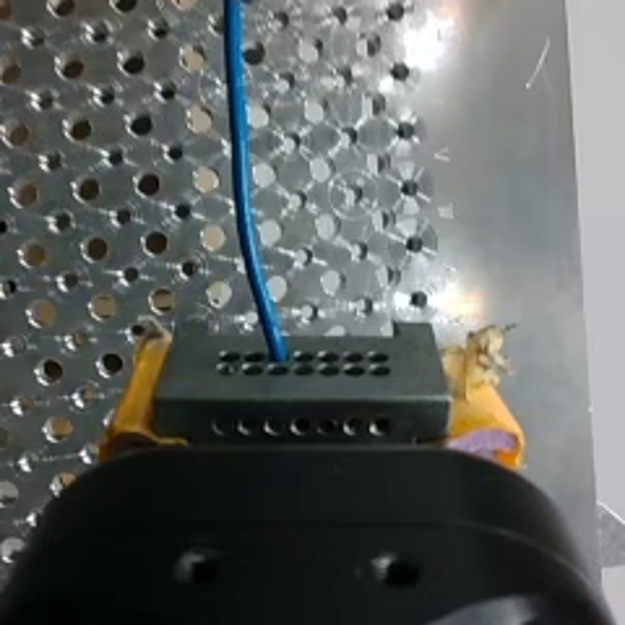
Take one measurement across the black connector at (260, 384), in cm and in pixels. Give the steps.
Physical size ~ 4.4 cm
Edges: (160, 384), (446, 384)
Size in pixels = 446 - 160 = 286 px
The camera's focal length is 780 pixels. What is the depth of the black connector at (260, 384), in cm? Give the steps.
Depth = focal length * physical size / size in pixels = 780 * 4.4 / 286 = 12.0 cm
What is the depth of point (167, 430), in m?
0.119
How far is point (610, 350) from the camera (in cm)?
31.5
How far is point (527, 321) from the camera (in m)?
0.289
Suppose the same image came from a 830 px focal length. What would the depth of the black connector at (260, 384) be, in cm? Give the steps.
Depth = focal length * physical size / size in pixels = 830 * 4.4 / 286 = 12.8 cm
